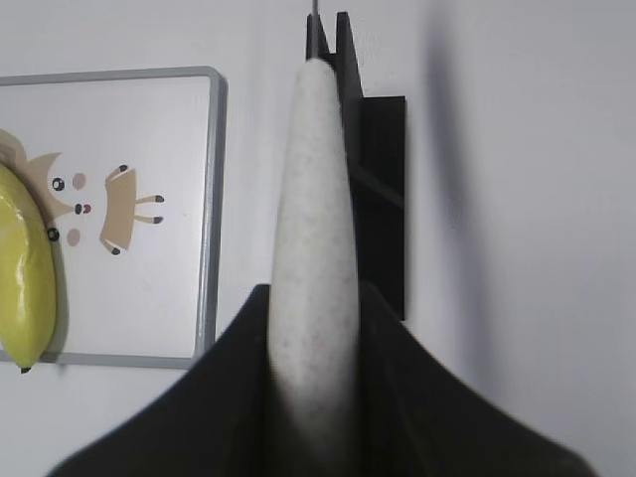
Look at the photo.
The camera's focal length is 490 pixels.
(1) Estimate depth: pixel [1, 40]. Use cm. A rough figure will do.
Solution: 40
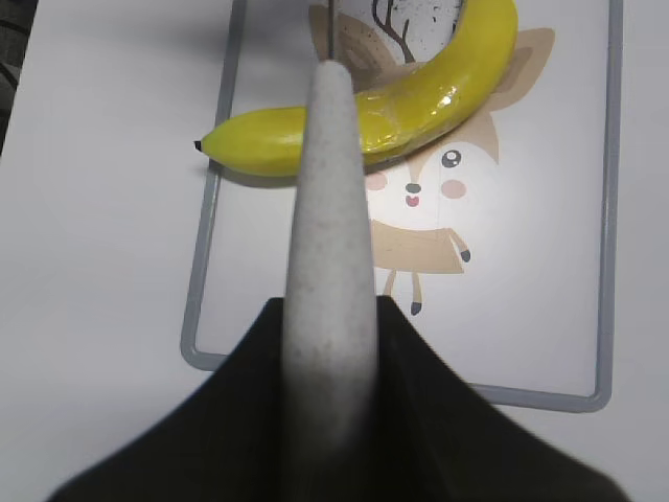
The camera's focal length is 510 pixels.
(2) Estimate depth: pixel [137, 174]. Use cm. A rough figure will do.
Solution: 29
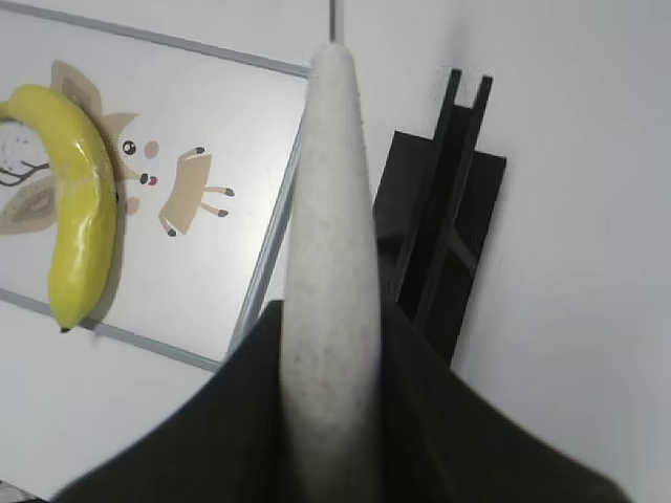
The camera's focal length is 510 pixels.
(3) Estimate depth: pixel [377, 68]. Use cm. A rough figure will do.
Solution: 36
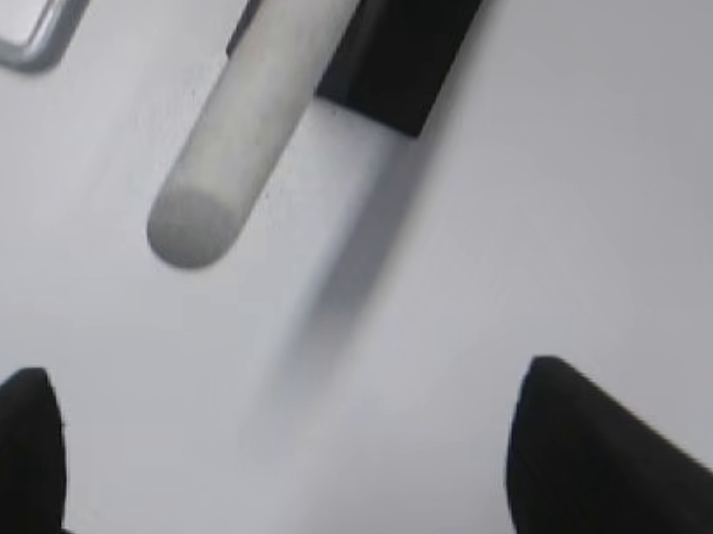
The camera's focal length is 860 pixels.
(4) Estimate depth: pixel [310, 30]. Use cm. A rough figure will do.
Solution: 17
